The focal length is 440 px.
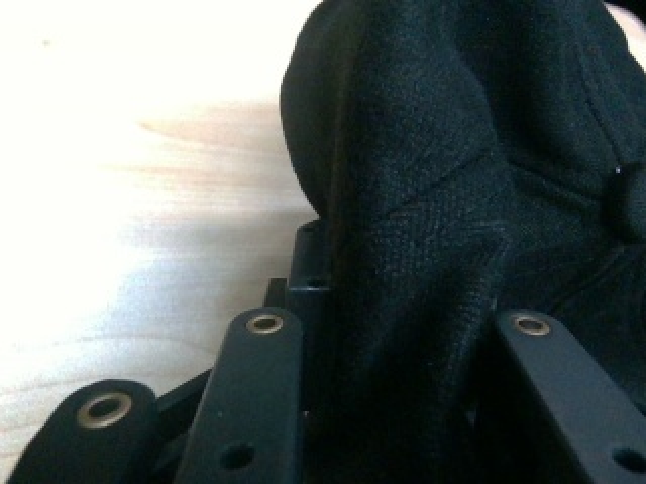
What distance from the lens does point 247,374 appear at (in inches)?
2.47

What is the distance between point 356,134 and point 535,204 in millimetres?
72

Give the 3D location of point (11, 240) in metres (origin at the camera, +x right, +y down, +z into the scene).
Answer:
(-0.114, 0.000, 0.161)

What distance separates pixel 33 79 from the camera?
7.63 inches

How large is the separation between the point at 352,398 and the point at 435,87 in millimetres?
58

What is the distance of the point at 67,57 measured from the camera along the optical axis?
205mm

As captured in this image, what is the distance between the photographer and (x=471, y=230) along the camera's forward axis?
0.08m

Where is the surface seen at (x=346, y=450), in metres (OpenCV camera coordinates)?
(0.004, 0.038, 0.079)

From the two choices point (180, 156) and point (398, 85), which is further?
point (180, 156)

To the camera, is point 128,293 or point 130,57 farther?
point 130,57

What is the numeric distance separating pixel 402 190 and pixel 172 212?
0.456 ft

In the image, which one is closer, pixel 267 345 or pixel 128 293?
pixel 267 345

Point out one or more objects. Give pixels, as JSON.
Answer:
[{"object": "cap", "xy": [509, 202]}]

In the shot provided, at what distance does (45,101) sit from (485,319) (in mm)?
203

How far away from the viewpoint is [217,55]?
0.798 feet

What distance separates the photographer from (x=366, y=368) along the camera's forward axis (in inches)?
3.00

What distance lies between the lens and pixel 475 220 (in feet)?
0.25

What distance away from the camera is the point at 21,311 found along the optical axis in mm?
153
